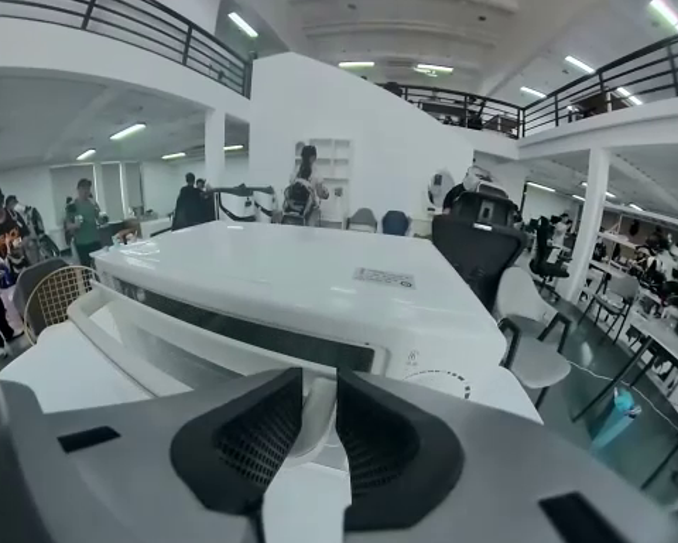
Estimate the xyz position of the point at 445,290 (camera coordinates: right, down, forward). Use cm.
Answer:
(8.2, 1.5, 15.7)

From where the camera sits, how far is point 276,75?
2.77m

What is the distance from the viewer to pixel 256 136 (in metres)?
3.20

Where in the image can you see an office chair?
(530,328)

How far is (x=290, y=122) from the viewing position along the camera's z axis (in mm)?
3067

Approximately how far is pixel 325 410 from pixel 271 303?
2.76 inches

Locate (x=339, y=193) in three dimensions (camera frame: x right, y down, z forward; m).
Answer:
(0.023, -1.282, 3.368)

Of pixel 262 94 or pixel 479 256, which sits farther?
pixel 262 94

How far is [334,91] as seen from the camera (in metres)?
2.83

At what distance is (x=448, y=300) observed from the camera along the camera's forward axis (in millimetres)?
142

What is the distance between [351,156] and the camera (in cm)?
319.7

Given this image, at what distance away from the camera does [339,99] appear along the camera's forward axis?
2873 millimetres

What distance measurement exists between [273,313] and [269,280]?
0.091 ft

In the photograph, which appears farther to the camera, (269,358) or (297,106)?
(297,106)

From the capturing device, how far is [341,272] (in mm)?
173

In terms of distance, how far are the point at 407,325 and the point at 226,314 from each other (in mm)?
121

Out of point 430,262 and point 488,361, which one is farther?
point 430,262

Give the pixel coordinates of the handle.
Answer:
(134,325)

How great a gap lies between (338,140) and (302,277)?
3.64m
